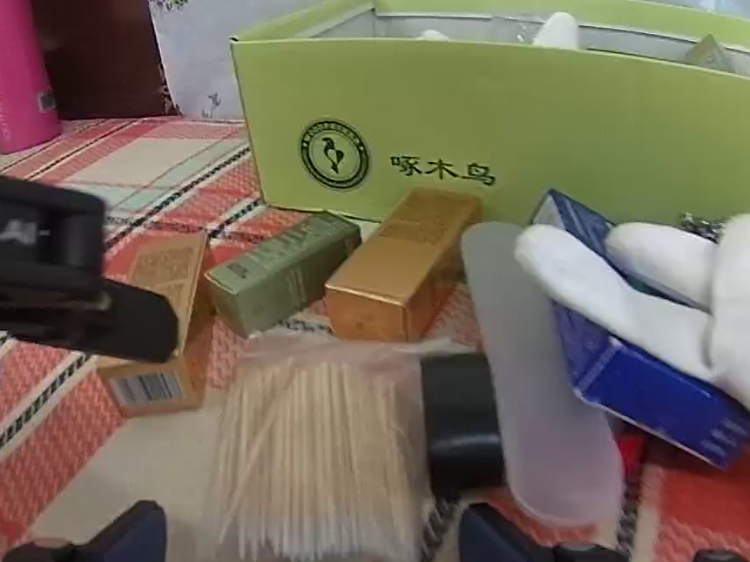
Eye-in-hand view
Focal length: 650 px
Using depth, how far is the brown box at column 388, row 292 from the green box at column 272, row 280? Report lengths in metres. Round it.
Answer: approx. 0.05 metres
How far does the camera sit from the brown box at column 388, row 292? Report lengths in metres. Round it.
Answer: approx. 0.21 metres
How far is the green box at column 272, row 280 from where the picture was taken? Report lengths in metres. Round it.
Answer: approx. 0.24 metres
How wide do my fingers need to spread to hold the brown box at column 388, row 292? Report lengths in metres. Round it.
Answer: approx. 0.04 metres
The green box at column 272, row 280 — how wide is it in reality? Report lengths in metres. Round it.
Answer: approx. 0.03 metres
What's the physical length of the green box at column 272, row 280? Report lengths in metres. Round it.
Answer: approx. 0.06 metres
